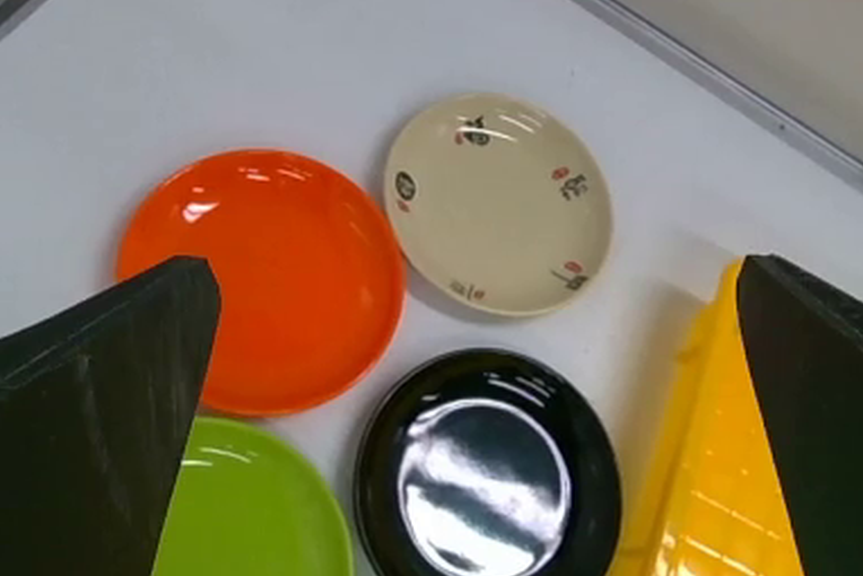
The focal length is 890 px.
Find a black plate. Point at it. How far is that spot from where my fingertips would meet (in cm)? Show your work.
Where the fingertips would meet: pixel (473, 273), depth ≈ 14.9 cm
Black plate: pixel (489, 486), depth ≈ 47.6 cm
Ahead = object depth - fingertip depth = 47.6 - 14.9 = 32.7 cm
Right of the fingertips ≈ -0.4 cm
Down from the fingertips ≈ 15.1 cm
Straight-line distance = √(ahead² + right² + down²) = √(32.7² + (-0.4)² + 15.1²) = 36.0 cm
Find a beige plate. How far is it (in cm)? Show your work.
Location: (498, 204)
Edges: (413, 119), (582, 289)
Size in the image = √((582 - 413)² + (289 - 119)²) = 240 px
Actual size ≈ 15.0 cm
Distance from the camera = focal length · actual size / size in the image = 890 · 15.0 / 240 = 55.6 cm
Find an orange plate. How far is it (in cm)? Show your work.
Location: (303, 254)
Edges: (196, 163), (345, 387)
Size in the image = √((345 - 196)² + (387 - 163)²) = 269 px
Actual size ≈ 14.8 cm
Distance from the camera = focal length · actual size / size in the image = 890 · 14.8 / 269 = 49.0 cm
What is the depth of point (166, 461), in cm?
13.0
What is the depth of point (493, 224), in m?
0.554
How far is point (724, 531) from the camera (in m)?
0.514
